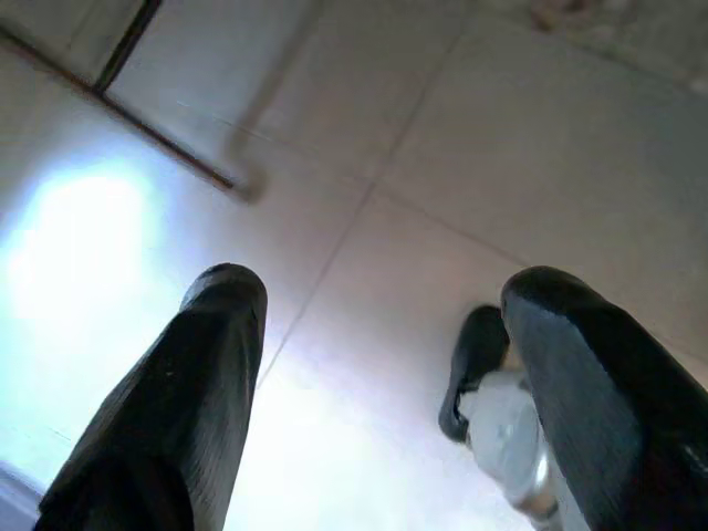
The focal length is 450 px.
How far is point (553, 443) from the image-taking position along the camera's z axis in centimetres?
8.4

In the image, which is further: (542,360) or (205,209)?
(205,209)

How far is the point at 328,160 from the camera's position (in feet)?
2.22

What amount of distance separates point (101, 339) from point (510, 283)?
754mm

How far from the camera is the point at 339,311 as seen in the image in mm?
659

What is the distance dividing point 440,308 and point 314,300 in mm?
183

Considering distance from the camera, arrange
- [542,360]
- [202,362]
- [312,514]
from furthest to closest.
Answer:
[312,514] → [542,360] → [202,362]

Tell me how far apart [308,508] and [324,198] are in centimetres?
44.7

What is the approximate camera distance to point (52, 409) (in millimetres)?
704

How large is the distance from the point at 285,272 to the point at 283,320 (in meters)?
0.07

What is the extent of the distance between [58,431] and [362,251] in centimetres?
55.2

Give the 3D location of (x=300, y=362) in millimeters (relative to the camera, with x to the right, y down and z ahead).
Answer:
(-83, 139, 661)

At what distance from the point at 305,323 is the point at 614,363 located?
61.3 centimetres

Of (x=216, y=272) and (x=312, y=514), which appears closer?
(x=216, y=272)

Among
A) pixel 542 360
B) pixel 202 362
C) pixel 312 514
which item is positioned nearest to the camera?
pixel 202 362

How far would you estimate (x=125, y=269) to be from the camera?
27.96 inches

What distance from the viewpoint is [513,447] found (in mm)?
309

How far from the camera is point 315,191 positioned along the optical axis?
2.216ft

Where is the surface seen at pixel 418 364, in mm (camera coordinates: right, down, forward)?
(87, 138, 640)

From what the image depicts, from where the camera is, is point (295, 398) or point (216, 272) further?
point (295, 398)

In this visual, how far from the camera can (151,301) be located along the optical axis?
699 mm

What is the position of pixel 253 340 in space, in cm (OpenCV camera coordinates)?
(-2.1, 1.5, 9.0)

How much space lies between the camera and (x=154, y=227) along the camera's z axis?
0.71m
